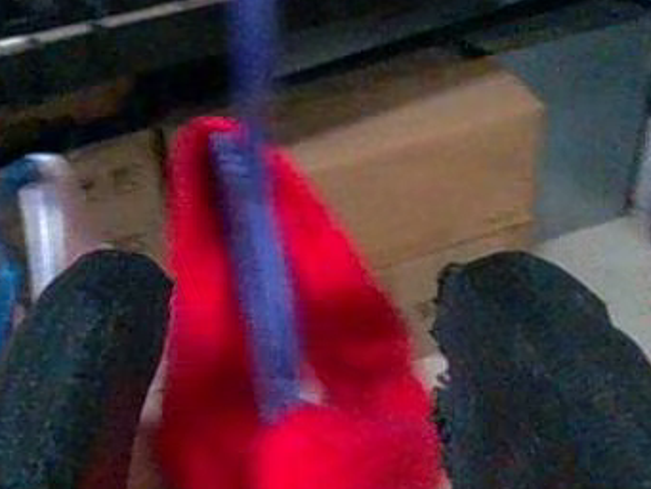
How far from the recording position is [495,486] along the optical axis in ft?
0.28

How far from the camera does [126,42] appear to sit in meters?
0.79

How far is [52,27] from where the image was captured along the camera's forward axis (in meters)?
0.75

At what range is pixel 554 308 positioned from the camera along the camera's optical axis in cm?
8.7

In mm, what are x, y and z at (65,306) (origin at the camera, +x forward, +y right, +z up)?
(80, -28, -7)

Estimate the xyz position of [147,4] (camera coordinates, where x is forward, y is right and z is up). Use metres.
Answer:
(0.788, -0.189, 0.255)

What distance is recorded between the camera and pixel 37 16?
0.77 metres

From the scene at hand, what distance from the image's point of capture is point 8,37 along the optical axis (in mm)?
737

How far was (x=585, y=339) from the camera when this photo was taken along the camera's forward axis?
8.1 cm

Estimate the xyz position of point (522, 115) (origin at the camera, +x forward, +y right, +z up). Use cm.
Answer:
(113.2, 27.9, 18.6)

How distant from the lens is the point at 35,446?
63 mm

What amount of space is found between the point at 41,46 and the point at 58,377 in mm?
760

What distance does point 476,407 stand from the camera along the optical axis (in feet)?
0.29
